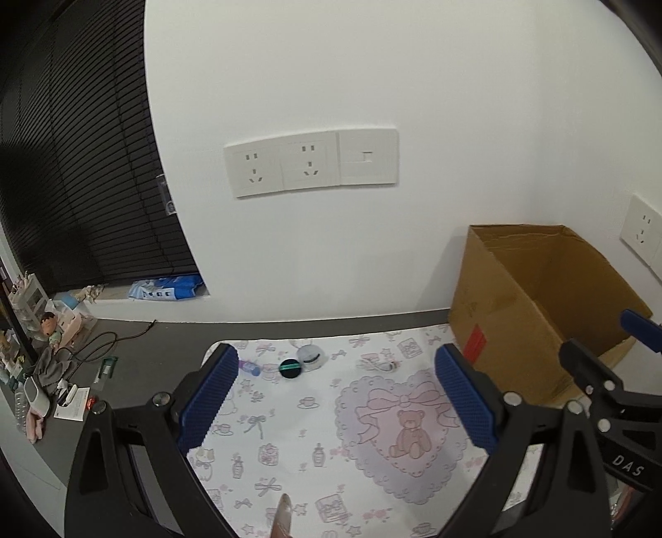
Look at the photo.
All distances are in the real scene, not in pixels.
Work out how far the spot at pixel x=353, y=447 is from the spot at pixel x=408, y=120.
Close to 49.4 centimeters.
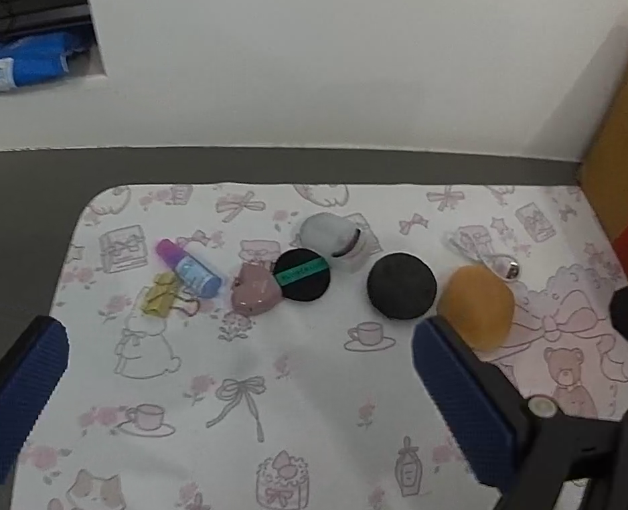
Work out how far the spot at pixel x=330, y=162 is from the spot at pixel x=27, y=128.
Close to 31.4 centimeters.
